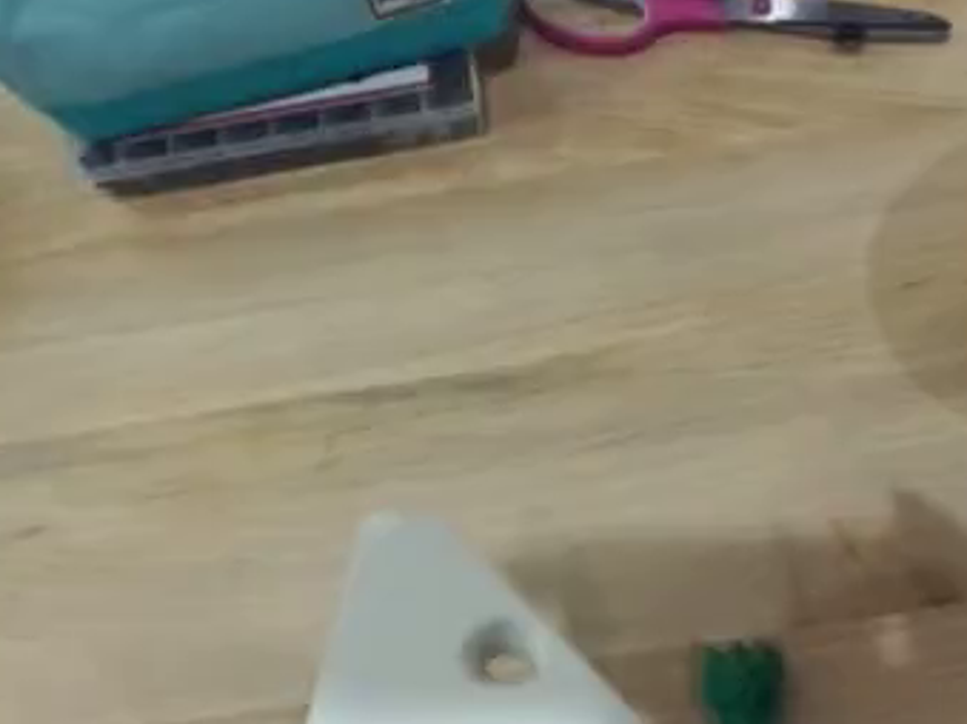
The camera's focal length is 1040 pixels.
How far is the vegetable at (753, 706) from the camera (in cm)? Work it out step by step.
Physical size ≈ 3.4 cm
Edge pixels: (703, 706), (783, 706)
Size in the image = 783 − 703 = 80 px
Depth = focal length × physical size / size in the image = 1040 × 3.4 / 80 = 44.2 cm
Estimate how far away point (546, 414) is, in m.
0.497
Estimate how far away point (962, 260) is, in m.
0.510
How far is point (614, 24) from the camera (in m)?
0.563
